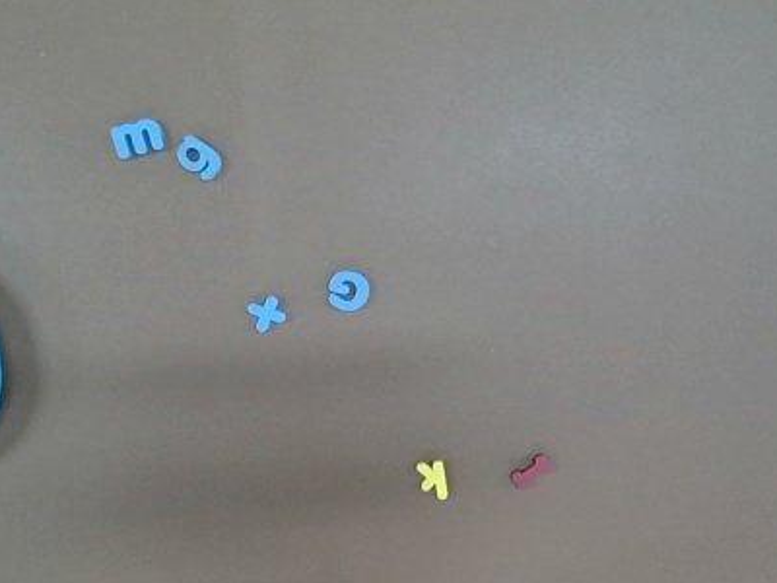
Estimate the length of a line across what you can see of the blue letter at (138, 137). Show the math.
True span ≈ 4.0 cm
Edges: (113, 143), (162, 132)
Apparent span = √((162 − 113)² + (143 − 132)²) = 50 px
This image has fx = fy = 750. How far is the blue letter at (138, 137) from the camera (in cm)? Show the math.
Distance = focal length × true span / apparent span = 750 × 4.0 / 50 = 60.0 cm
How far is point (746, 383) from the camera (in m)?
0.61
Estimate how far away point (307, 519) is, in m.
0.64
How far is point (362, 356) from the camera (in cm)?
61.3
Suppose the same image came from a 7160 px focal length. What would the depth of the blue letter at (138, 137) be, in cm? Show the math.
Distance = focal length × true span / apparent span = 7160 × 4.0 / 50 = 572.8 cm
